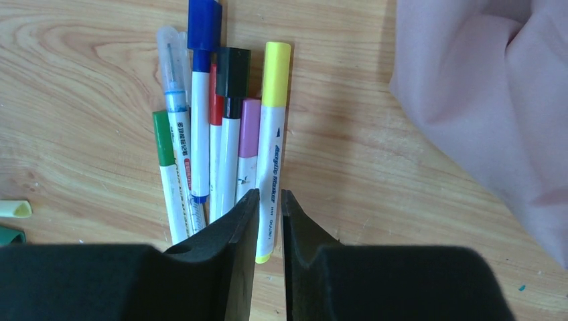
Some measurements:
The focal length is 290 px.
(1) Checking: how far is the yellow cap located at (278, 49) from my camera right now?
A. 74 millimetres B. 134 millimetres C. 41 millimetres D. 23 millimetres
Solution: B
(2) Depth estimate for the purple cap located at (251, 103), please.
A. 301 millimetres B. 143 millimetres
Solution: B
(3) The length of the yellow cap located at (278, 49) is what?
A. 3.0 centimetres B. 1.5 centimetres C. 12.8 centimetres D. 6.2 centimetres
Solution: A
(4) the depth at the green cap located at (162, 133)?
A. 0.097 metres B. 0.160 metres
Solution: B
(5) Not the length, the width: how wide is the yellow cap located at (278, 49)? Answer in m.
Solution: 0.012 metres
